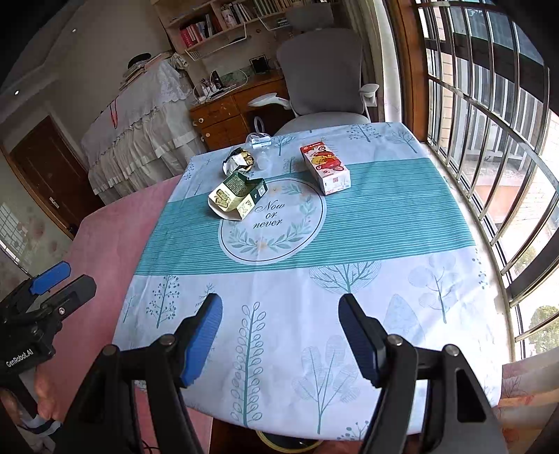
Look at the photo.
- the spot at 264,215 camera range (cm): 37.8
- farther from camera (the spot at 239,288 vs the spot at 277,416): spot at 239,288
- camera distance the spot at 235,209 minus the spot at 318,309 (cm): 12.8
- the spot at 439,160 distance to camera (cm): 79.3
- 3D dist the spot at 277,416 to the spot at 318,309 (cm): 14.2
